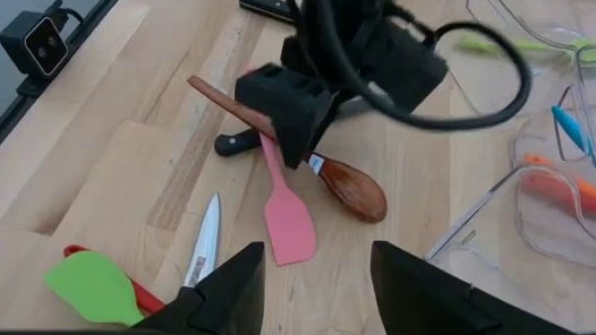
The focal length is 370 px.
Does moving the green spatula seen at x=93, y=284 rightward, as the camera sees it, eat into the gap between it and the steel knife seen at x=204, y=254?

yes

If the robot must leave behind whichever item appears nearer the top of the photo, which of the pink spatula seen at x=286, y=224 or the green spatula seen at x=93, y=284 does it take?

the green spatula

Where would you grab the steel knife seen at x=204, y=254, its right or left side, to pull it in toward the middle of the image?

right

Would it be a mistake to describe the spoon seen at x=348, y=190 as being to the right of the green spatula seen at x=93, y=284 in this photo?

no

